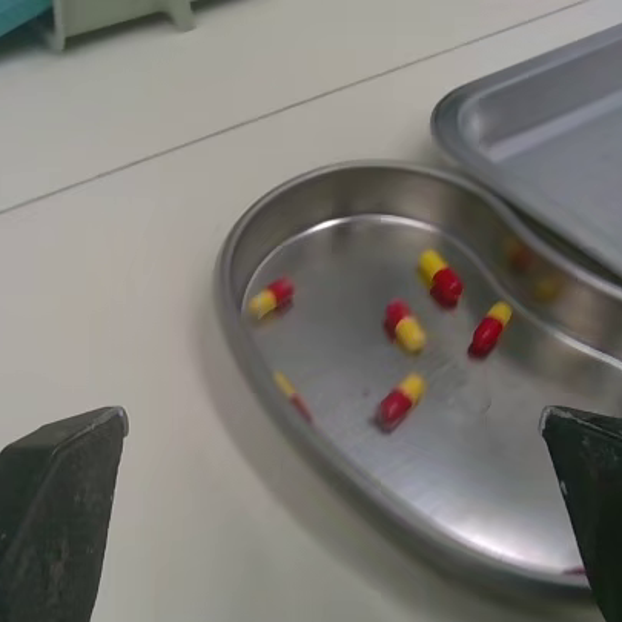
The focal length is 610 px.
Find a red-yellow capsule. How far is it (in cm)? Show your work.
Pixel: (403, 398)
Edges: (377, 425), (423, 379)
Size in pixels = √((423 - 377)² + (425 - 379)²) = 65 px
Real size ≈ 2.1 cm
Depth = focal length × real size / size in pixels = 610 × 2.1 / 65 = 19.7 cm
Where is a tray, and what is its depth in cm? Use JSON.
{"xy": [461, 479], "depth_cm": 17.2}
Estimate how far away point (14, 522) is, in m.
0.06
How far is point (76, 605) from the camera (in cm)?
7.7
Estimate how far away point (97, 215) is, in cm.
25.4
